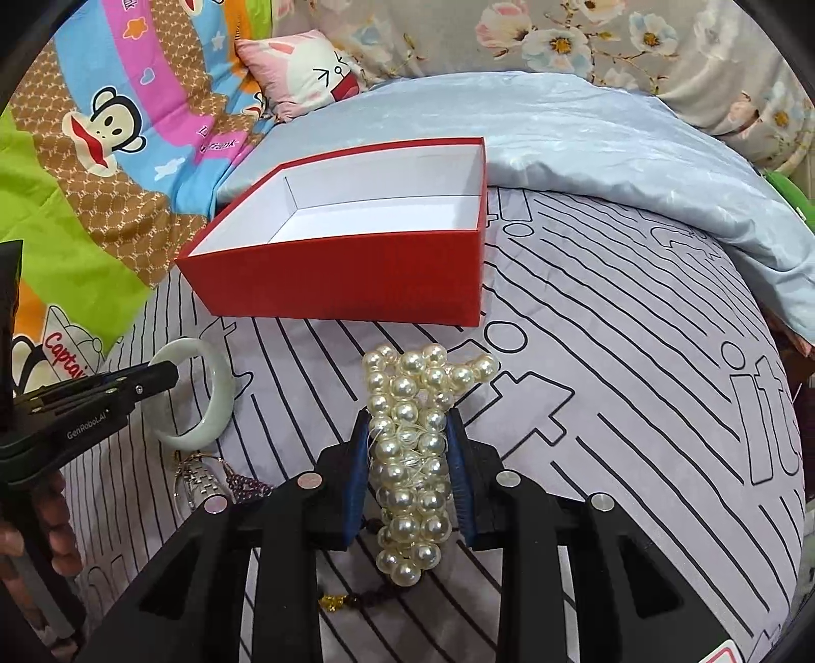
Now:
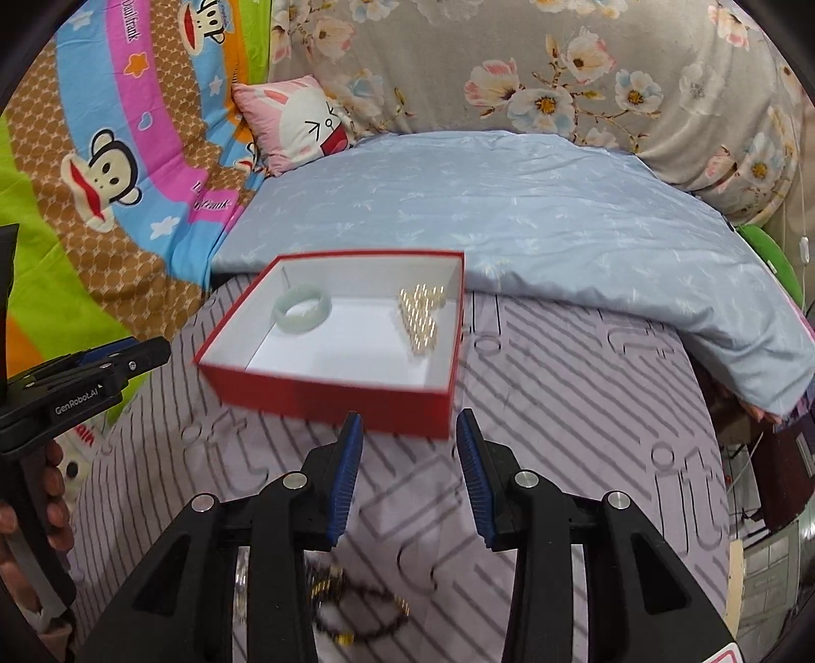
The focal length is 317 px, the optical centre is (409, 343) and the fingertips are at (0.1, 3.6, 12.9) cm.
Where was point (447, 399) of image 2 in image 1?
[478, 243]
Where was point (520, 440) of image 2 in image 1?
[571, 322]
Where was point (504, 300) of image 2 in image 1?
[532, 193]
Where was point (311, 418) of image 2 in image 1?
[312, 316]
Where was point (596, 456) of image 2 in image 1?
[663, 344]
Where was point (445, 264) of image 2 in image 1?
[464, 152]
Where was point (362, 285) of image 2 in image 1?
[373, 185]
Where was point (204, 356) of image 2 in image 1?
[192, 252]
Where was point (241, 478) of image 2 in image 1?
[224, 383]
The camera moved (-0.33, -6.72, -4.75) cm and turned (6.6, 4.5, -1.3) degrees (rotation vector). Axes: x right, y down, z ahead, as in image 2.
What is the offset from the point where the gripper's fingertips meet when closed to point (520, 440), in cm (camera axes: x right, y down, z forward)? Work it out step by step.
Match in image 1: (571, 322)
Lens distortion: too large to triangulate
Estimated depth ≈ 23.2 cm
Right of the camera ≈ 8.9 cm
Down from the camera ≈ 7.7 cm
Offset = (right, down, depth) − fingertips = (8.9, 7.7, 23.2) − (0.1, 3.6, 12.9) = (8.8, 4.1, 10.3) cm
Is that point where the fingertips would close? no
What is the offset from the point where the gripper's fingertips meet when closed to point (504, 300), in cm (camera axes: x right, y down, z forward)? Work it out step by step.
Match in image 1: (532, 193)
Lens distortion: too large to triangulate
Estimated depth ≈ 35.4 cm
Right of the camera ≈ 11.1 cm
Down from the camera ≈ -5.0 cm
Offset = (right, down, depth) − fingertips = (11.1, -5.0, 35.4) − (0.1, 3.6, 12.9) = (11.0, -8.6, 22.5) cm
Is that point where the fingertips would close? no
